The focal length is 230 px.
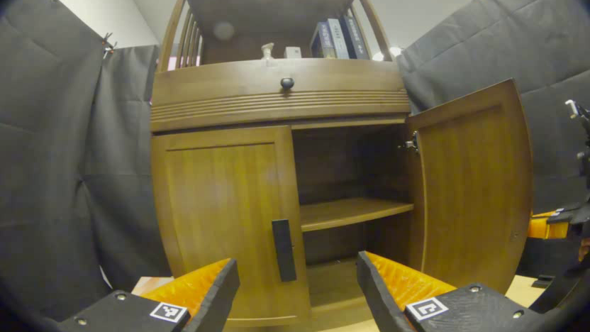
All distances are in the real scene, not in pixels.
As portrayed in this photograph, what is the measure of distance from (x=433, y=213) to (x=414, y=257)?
0.145m

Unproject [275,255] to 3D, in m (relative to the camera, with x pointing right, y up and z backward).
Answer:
(-0.039, -0.208, -0.429)

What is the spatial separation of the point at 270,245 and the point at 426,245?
14.06 inches

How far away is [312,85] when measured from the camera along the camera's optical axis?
17.35 inches

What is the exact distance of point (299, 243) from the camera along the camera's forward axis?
43.2 cm

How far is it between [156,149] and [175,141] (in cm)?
4.6

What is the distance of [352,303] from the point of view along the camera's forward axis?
0.495m

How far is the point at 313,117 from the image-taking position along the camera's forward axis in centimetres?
44.5

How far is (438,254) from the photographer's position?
39.8 centimetres

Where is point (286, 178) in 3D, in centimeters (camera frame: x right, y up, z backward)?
(-1.7, -2.7, -43.1)

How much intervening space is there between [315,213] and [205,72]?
0.459 m

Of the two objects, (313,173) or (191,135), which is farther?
(313,173)

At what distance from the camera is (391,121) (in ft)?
1.532

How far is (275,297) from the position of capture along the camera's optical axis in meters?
0.432

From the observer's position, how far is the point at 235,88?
1.386 feet

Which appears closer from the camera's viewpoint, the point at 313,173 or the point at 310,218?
the point at 310,218

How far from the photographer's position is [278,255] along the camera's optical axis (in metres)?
0.407

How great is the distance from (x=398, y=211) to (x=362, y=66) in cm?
38.5

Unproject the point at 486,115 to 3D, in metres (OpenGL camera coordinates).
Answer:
(0.332, 0.090, -0.277)

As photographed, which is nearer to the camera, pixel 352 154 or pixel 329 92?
pixel 329 92

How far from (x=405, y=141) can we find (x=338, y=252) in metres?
0.527
